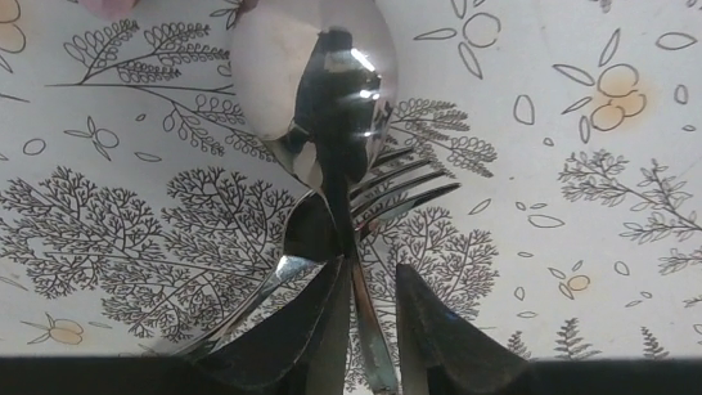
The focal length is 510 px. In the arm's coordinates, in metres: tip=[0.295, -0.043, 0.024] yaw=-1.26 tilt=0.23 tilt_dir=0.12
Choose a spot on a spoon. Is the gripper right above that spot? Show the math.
Spoon: pixel (313, 46)
Where the gripper would land: (370, 253)
Offset right in the picture ≈ -0.012 m
Offset up in the picture ≈ 0.068 m
Picture right, in the arm's axes = (cos(yaw), sin(yaw)) = (cos(-1.26), sin(-1.26)) = (0.306, -0.952)
Picture up, in the arm's axes = (-sin(yaw), cos(yaw)) = (0.952, 0.306)
Move = offset right · picture right + offset up · picture up = -0.012 · (0.306, -0.952) + 0.068 · (0.952, 0.306) = (0.061, 0.032) m
Target = tip + move = (0.295, -0.043) + (0.061, 0.032) = (0.356, -0.011) m
Distance to move = √(0.061² + 0.032²) = 0.069 m
Lined up (within 0.02 m)? 0.069 ≥ 0.02, so no
